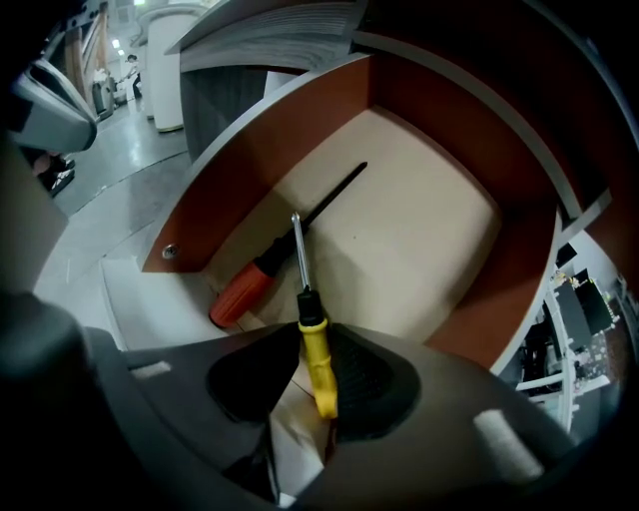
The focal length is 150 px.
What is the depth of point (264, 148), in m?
0.087
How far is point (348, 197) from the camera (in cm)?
11.2
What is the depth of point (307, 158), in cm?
12.0
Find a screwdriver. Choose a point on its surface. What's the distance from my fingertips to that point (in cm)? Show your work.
Where the fingertips would meet: pixel (308, 320), depth: about 10.7 cm
Screwdriver: pixel (314, 323), depth: about 10.1 cm
Forward = object depth - fingertip depth = 10.1 - 10.7 = -0.6 cm
Right of the fingertips: about 0.5 cm
Down from the fingertips: about 0.0 cm
Total distance = sqrt(forward^2 + right^2 + down^2) = sqrt((-0.6)^2 + 0.5^2 + 0.0^2) = 0.8 cm
